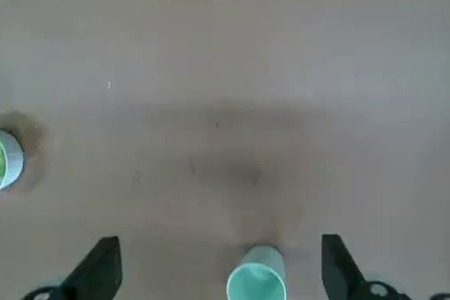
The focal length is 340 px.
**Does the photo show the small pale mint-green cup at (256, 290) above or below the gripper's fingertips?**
Below.

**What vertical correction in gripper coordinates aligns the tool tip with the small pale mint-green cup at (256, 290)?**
22.8 cm down.

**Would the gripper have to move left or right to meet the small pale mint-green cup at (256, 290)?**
Right.

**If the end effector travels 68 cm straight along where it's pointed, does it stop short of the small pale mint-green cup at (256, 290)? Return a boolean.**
False

